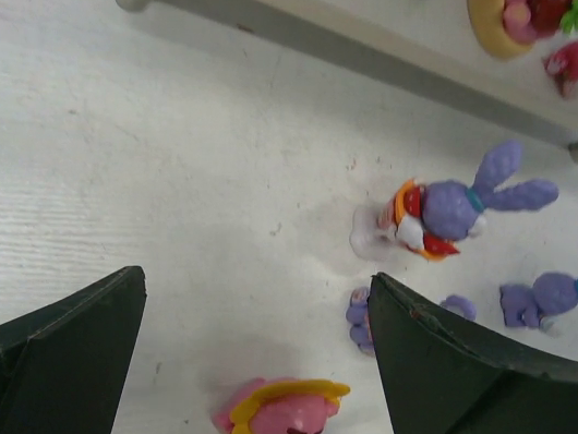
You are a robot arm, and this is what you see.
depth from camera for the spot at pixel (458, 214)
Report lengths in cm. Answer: 23.5
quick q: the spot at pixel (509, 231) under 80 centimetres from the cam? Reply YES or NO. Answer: YES
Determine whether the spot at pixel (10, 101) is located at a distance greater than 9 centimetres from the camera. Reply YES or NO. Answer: YES
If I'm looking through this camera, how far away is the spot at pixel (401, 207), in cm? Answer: 25.4
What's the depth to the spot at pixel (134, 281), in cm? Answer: 13.6
